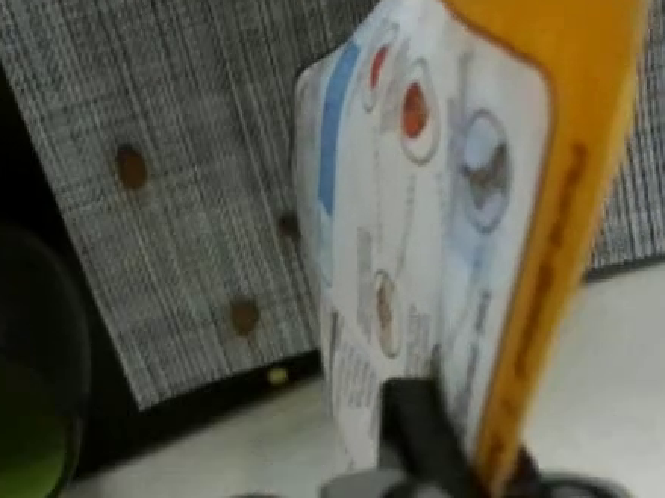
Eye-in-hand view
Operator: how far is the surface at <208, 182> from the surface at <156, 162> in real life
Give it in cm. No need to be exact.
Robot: Approx. 2 centimeters
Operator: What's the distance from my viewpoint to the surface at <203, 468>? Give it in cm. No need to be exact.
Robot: Approx. 48 centimeters
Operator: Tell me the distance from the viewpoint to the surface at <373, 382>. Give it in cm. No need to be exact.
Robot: Approx. 20 centimeters
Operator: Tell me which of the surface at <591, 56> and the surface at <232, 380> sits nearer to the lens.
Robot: The surface at <591, 56>
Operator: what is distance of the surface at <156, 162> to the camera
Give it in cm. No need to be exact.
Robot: Approx. 42 centimeters
